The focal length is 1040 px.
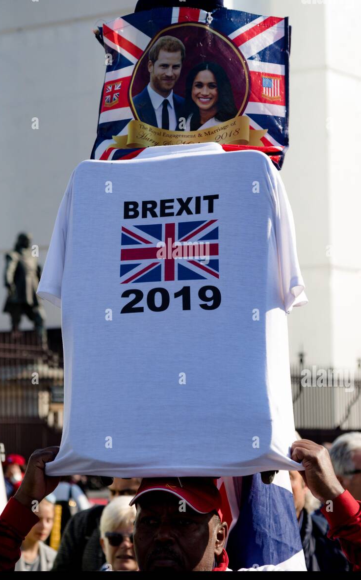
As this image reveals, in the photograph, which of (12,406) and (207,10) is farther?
(12,406)

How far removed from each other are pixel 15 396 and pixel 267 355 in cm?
1795

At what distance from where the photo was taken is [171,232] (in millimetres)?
3152

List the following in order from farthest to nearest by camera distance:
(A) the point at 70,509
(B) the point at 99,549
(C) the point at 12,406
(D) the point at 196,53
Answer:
(C) the point at 12,406 > (A) the point at 70,509 > (B) the point at 99,549 > (D) the point at 196,53

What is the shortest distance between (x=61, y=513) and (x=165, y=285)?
17.4 ft

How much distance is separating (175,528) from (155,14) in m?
1.82

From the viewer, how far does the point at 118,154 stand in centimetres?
362

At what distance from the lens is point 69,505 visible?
868cm

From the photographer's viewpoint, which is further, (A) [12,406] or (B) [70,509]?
(A) [12,406]

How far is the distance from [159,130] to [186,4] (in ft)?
1.62

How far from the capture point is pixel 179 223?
315 centimetres

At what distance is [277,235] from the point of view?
3144mm

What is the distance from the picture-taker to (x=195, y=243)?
3123 millimetres

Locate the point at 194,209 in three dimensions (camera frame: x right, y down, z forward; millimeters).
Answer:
(43, -245, 3149)

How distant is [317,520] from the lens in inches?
197

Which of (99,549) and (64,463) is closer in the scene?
(64,463)

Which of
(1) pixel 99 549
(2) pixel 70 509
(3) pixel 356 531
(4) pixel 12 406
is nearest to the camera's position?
(3) pixel 356 531

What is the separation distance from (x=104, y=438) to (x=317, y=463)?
0.62 m

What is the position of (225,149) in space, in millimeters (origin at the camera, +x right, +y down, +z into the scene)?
(146, -454, 3356)

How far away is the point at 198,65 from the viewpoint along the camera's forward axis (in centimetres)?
367

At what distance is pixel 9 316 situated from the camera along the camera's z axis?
24.8 meters

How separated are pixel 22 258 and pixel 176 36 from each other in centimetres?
1991

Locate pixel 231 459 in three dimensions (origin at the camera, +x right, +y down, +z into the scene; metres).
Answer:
(0.14, 0.48, 2.93)
